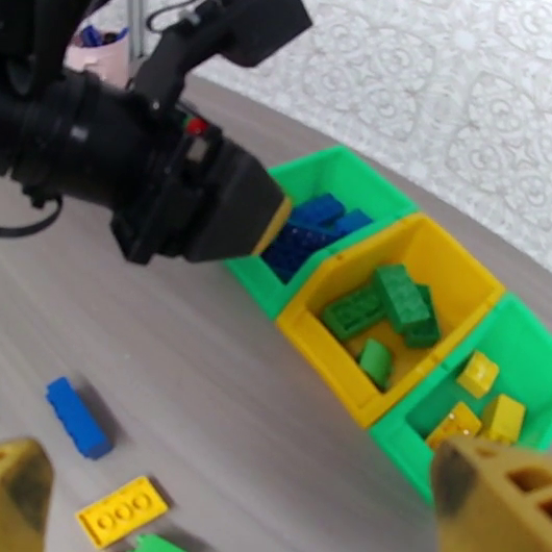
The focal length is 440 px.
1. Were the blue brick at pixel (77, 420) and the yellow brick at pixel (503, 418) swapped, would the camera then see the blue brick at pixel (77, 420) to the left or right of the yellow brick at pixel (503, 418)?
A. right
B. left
A.
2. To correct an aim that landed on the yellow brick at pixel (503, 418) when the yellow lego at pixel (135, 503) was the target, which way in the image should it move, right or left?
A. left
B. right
A.
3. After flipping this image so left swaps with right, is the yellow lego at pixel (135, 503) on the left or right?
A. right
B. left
A.
